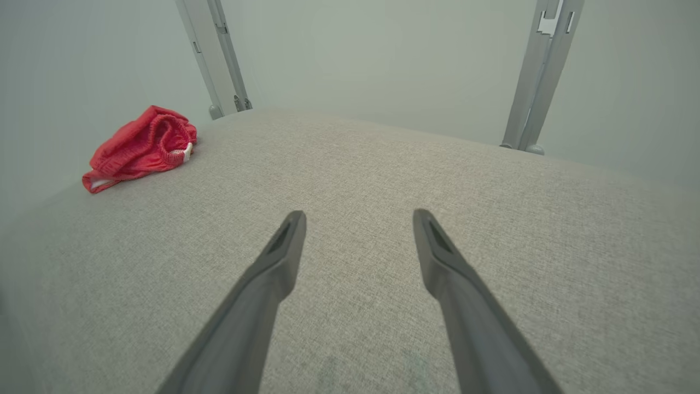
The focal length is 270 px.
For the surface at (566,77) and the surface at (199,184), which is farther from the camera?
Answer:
the surface at (566,77)
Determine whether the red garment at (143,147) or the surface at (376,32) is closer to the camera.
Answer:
the red garment at (143,147)
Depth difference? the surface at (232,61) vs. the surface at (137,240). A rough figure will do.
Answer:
766 mm
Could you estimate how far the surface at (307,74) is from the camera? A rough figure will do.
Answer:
869 mm
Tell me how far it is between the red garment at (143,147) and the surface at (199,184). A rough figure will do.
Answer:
122 mm
